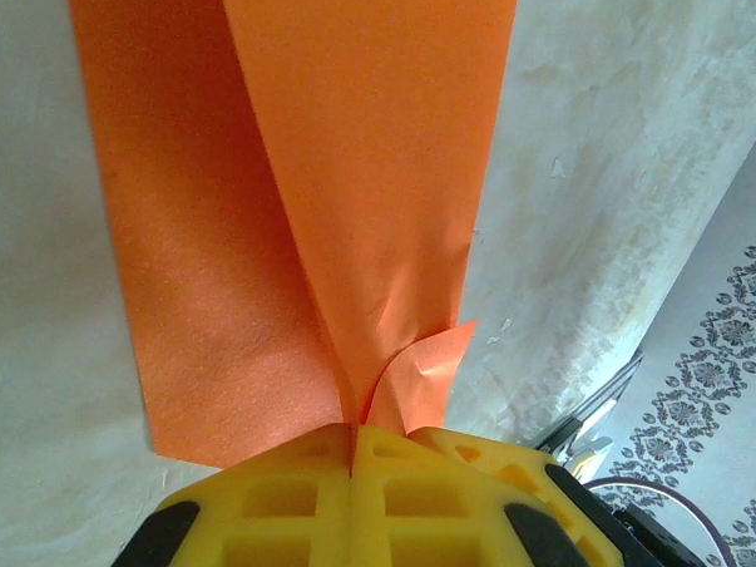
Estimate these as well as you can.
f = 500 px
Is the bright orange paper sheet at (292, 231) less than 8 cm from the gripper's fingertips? Yes
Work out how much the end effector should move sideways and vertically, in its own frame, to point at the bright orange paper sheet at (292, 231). Left: 1.2 cm / up: 3.5 cm
